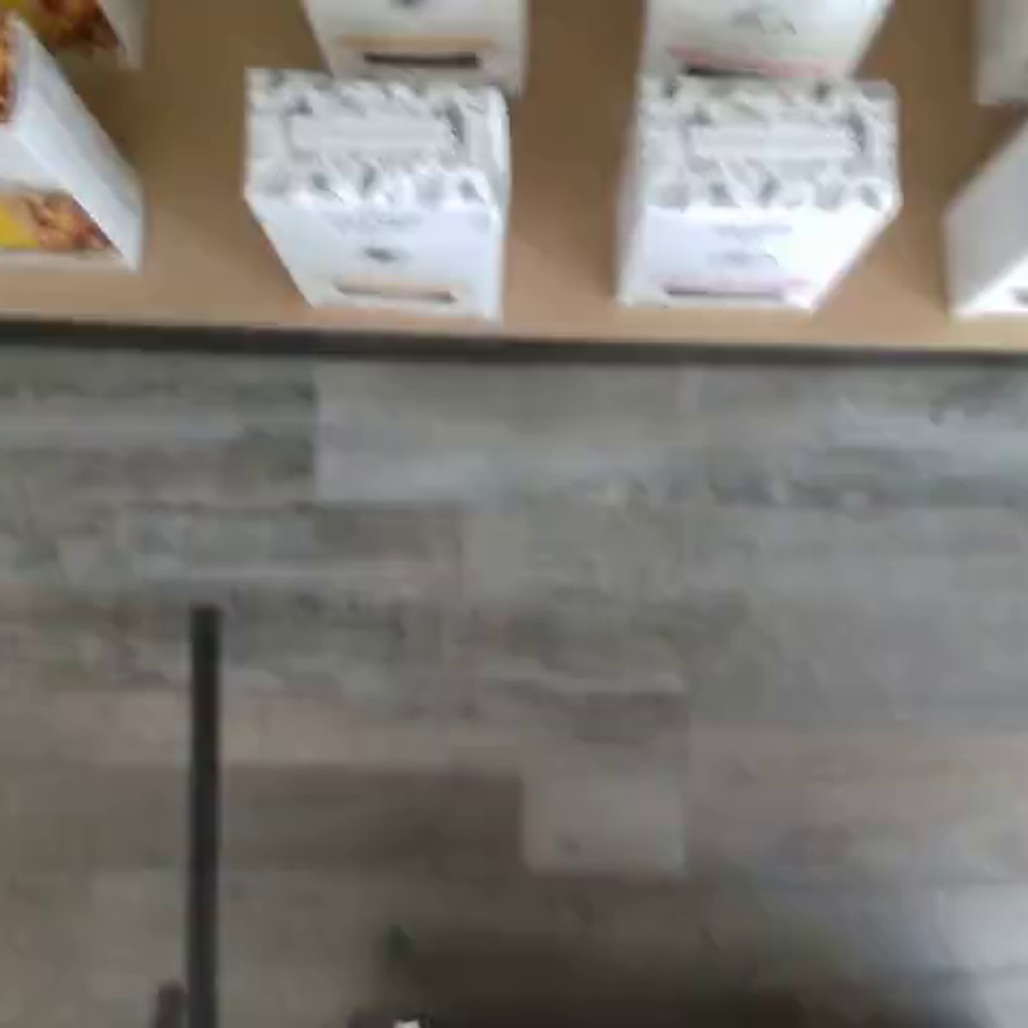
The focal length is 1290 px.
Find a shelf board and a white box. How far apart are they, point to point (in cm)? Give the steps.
Shelf board: at (215, 277), depth ~ 80.1 cm
White box: at (378, 180), depth ~ 61.8 cm
Difference in the image plane ~ 11.9 cm
Depth difference = 80.1 - 61.8 = 18.3 cm
Total distance = sqrt(difference in the image plane**2 + depth difference**2) = sqrt(11.9**2 + 18.3**2) = 21.8 cm
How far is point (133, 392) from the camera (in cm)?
87.0
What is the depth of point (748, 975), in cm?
82.2
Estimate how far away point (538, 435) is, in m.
0.865
